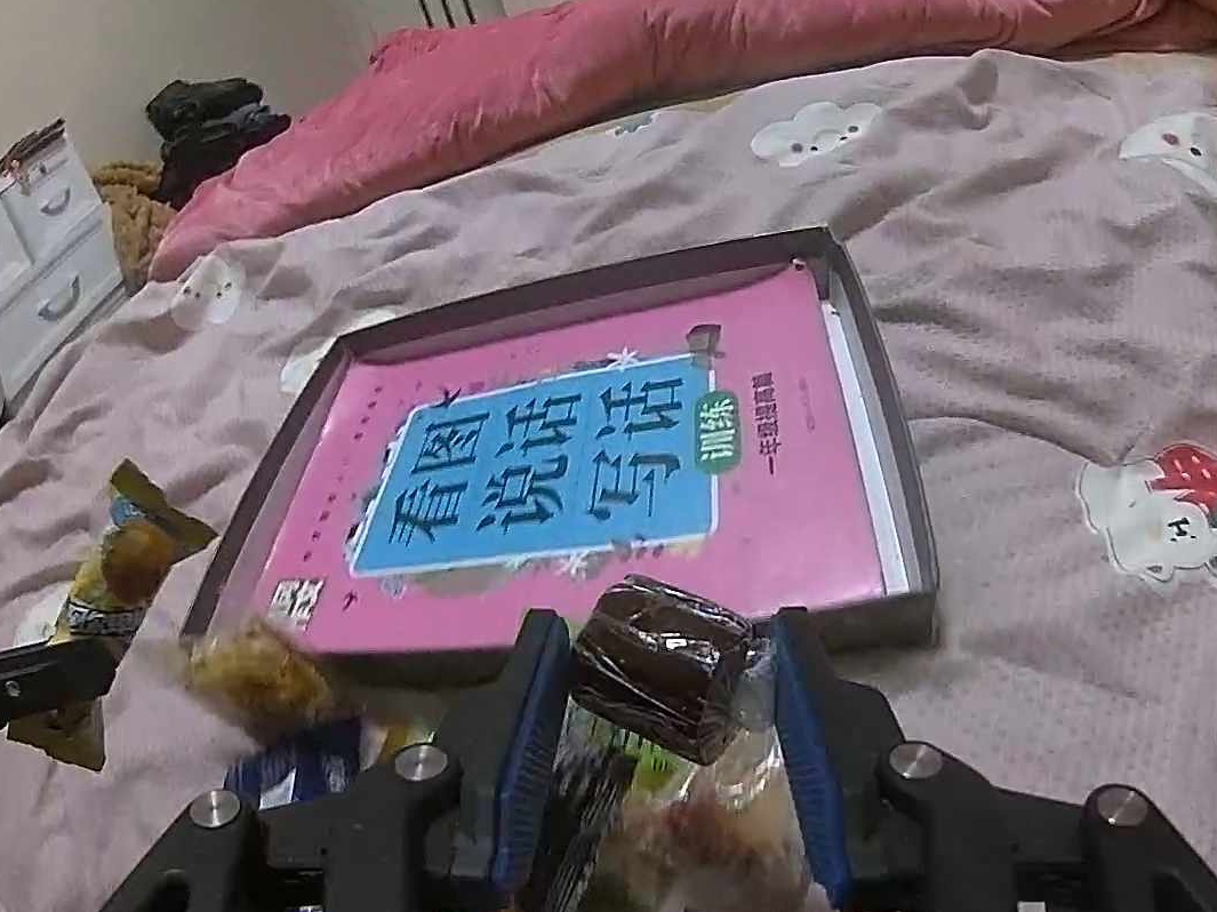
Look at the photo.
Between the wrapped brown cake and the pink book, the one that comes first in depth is the wrapped brown cake.
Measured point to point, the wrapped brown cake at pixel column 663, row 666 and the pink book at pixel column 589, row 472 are 19.1 centimeters apart.
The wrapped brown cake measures 2.9 centimeters across.
